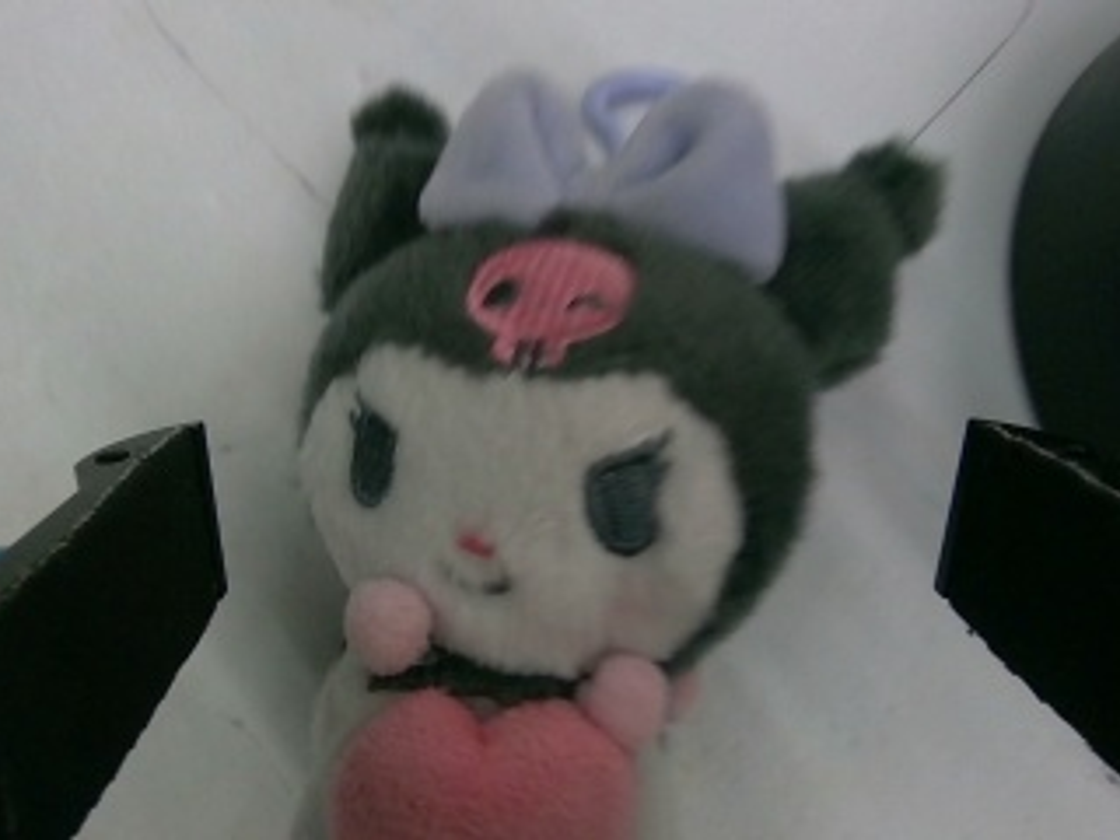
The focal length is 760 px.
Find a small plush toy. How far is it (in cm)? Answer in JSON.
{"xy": [603, 313], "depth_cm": 8.2}
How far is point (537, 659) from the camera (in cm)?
8.0
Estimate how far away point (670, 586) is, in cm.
8.0
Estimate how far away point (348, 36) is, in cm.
15.1
